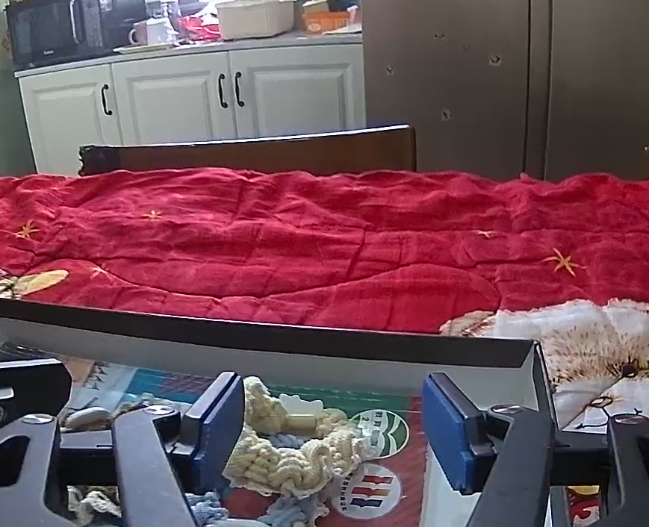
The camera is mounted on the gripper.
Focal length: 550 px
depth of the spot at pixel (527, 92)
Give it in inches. 47.2 in
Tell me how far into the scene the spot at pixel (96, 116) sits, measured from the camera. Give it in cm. 182.6 cm
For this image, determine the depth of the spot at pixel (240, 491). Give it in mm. 202 mm
